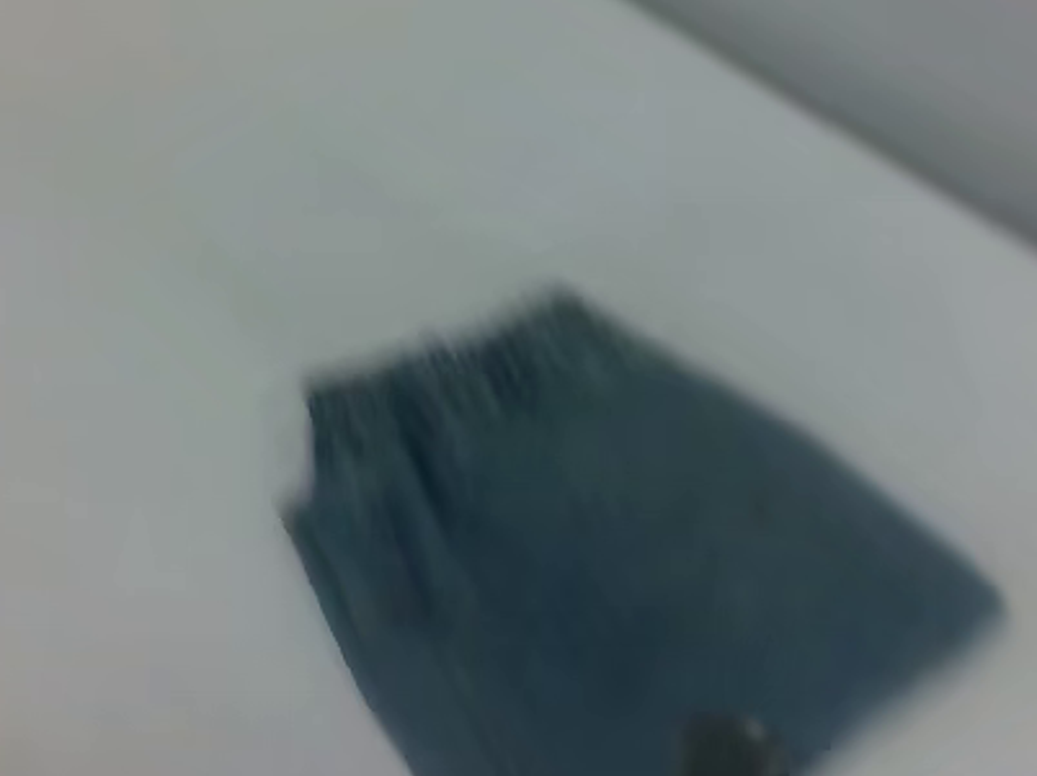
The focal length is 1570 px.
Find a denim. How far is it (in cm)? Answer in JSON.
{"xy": [571, 547], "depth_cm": 69.3}
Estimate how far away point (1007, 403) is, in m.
0.742
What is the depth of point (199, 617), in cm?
67.8
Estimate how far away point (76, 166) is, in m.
0.802
